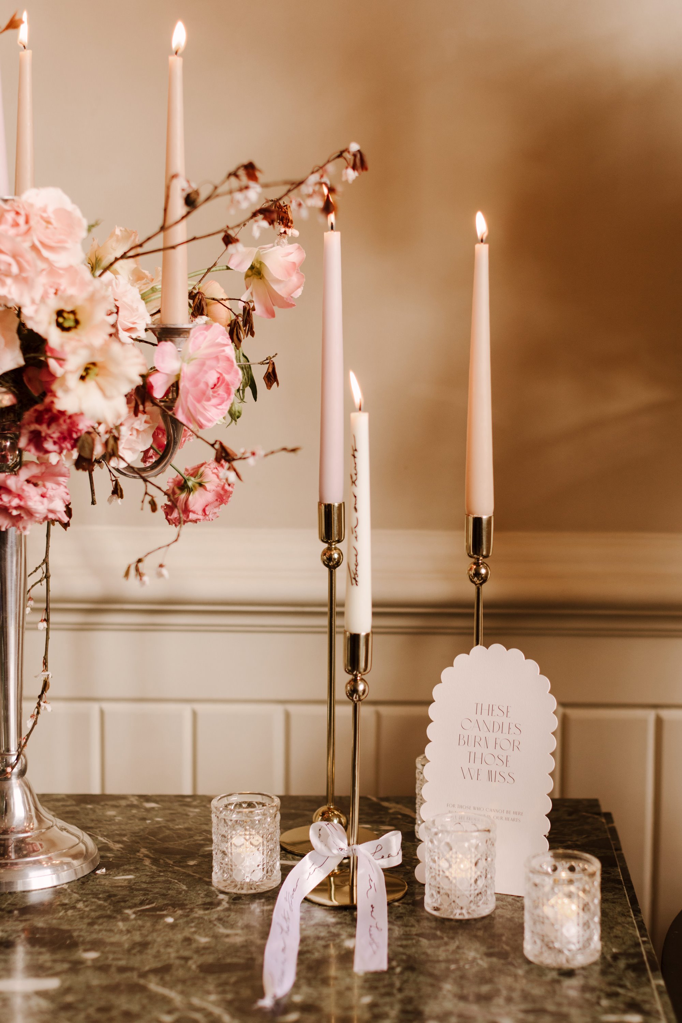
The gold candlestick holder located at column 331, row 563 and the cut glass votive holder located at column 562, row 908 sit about 12.3 in from each other.
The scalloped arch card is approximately 3.8 in in width.
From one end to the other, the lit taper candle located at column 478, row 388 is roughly 9.3 in.
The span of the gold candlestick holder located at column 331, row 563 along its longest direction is 11.1 in.
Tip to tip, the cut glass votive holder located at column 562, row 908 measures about 3.2 in.
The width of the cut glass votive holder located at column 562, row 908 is 2.1 in.
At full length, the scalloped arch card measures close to 7.4 in.
